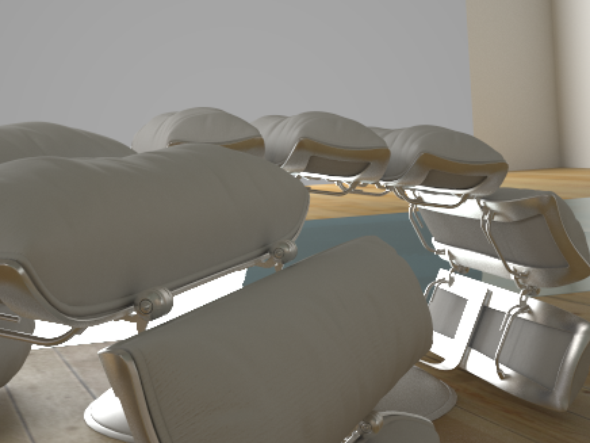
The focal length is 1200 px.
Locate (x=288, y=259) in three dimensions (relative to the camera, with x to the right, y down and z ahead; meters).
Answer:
(-0.01, 0.03, 1.02)

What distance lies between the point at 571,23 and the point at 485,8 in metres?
0.58

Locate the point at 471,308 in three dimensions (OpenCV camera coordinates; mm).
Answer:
(270, 131, 1878)

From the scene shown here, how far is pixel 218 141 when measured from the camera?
1493 mm

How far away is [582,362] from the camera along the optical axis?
162cm

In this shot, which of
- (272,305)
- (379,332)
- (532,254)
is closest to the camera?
(272,305)

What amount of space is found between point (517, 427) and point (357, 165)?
397mm

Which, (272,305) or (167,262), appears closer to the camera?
(272,305)

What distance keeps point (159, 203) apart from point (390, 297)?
227mm

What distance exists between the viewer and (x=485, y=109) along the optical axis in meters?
8.23

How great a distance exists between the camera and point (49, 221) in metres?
0.67

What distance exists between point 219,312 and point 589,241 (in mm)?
3132

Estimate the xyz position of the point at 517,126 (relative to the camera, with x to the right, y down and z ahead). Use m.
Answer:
(1.53, -0.66, 8.31)

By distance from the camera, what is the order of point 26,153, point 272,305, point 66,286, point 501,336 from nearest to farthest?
point 66,286
point 272,305
point 26,153
point 501,336

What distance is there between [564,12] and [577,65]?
38cm

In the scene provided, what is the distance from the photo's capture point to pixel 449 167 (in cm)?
156

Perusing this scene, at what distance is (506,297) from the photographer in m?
1.79

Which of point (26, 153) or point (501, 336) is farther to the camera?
point (501, 336)

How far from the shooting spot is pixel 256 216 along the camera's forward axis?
3.31 feet

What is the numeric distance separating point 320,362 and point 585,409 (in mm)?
1028

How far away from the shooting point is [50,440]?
1640 mm

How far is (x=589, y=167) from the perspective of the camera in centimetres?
811

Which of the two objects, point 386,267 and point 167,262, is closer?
point 167,262
